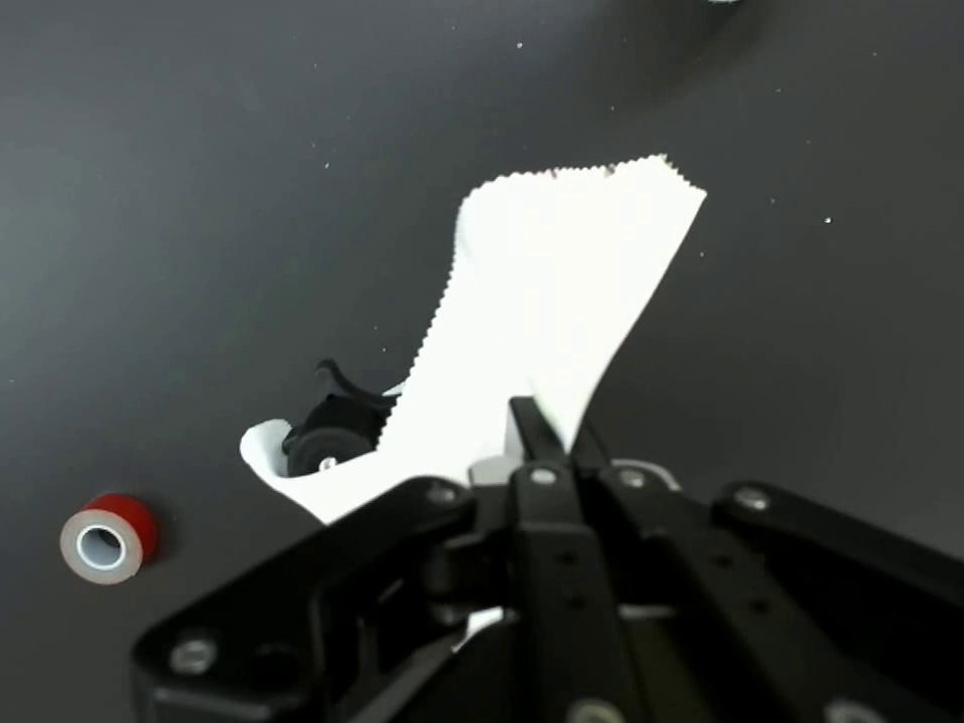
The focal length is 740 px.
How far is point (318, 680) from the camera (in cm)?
8.8
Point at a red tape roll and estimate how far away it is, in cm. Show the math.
Location: (109, 535)
Endpoints: (72, 569), (147, 510)
Size in pixels = sqrt((147 - 72)**2 + (569 - 510)**2) = 95 px
True size ~ 5.8 cm
Depth = focal length * true size / size in pixels = 740 * 5.8 / 95 = 45.2 cm
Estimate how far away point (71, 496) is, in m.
0.48
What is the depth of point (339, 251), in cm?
42.5
